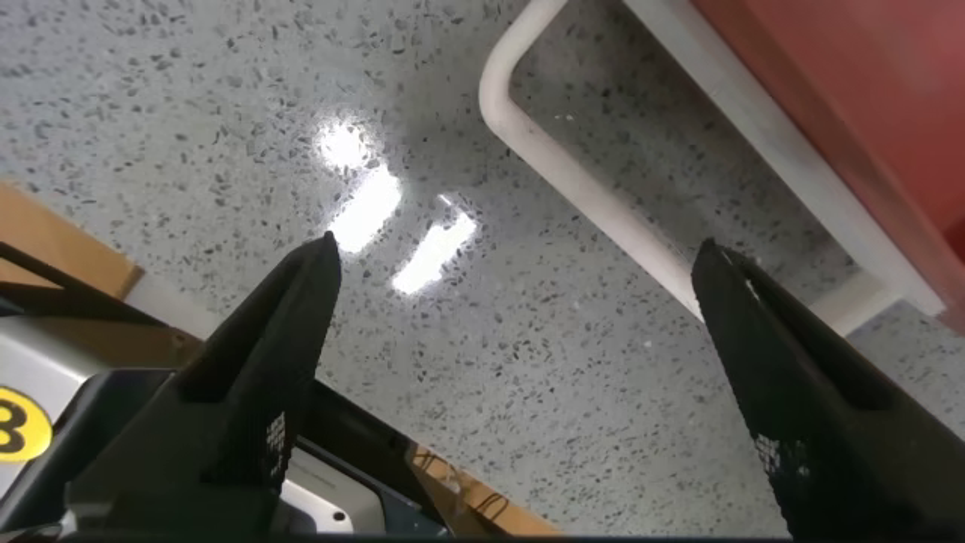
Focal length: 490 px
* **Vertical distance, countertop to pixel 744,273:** 84mm.
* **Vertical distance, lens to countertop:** 178mm.
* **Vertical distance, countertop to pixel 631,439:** 0mm.
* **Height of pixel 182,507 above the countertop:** 137mm.
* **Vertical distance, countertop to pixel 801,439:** 117mm.
